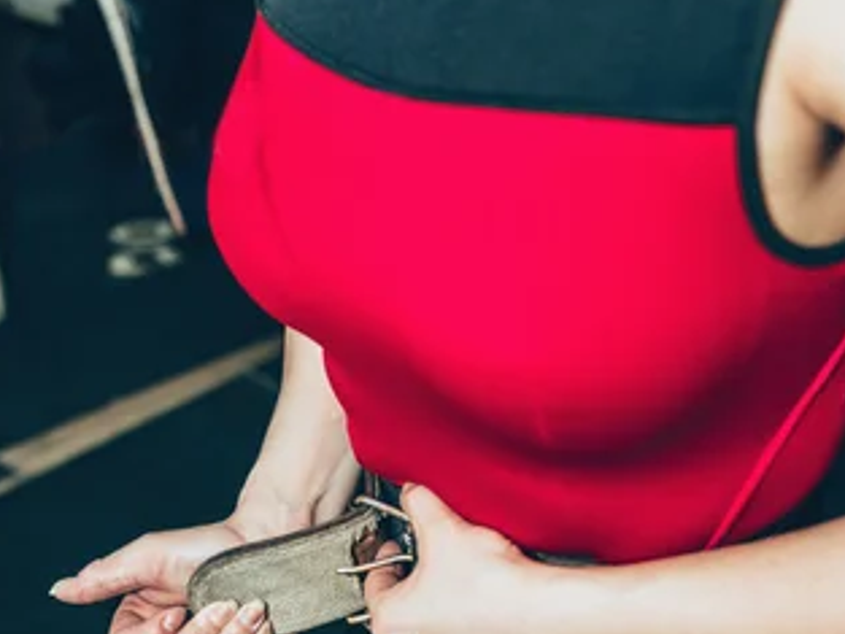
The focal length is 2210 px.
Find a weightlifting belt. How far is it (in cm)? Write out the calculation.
Pixel: (344, 562)
Opposite edges: (193, 584), (813, 497)
Size in the image = sqrt((813 - 193)^2 + (584 - 497)^2) = 626 px
Actual size: about 42.2 cm
Depth = focal length * actual size / size in the image = 2210 * 42.2 / 626 = 149.0 cm
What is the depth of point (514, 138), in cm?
117.3
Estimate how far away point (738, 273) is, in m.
1.164
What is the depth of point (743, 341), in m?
1.190
